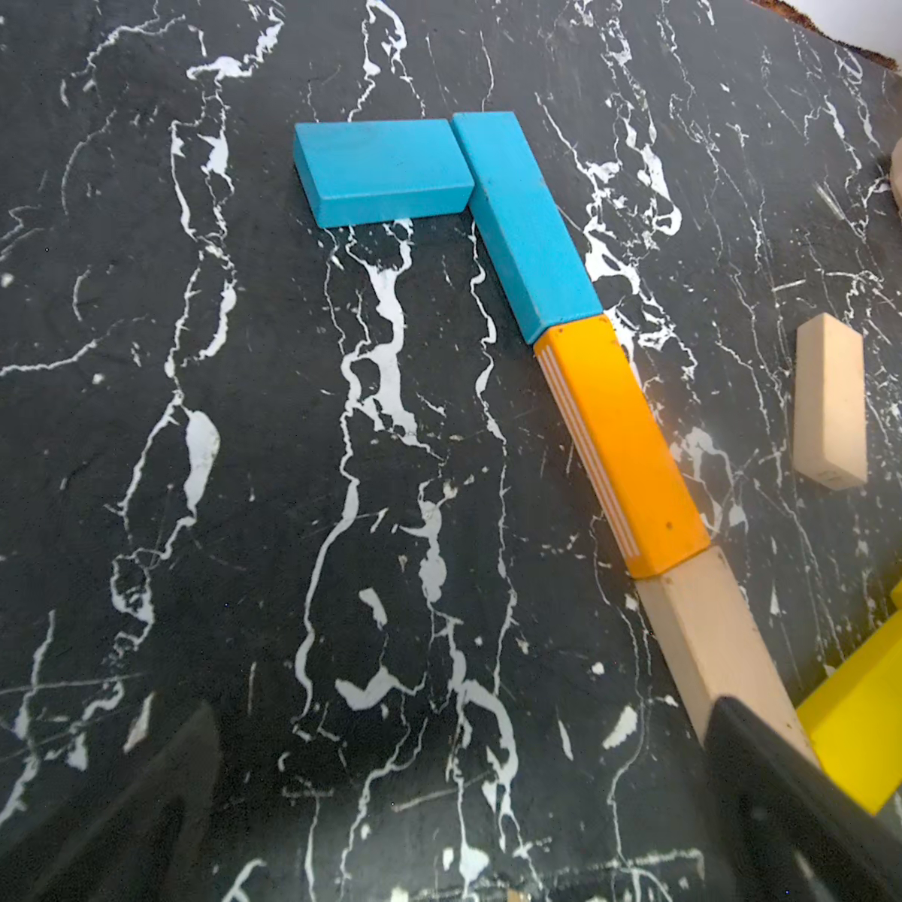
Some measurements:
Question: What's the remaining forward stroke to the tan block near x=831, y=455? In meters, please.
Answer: Around 0.120 meters

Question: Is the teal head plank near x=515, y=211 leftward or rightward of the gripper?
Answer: Right

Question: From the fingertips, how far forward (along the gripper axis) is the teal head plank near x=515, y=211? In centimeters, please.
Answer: Around 14.6 centimeters

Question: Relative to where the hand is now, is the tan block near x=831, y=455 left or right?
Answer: Right

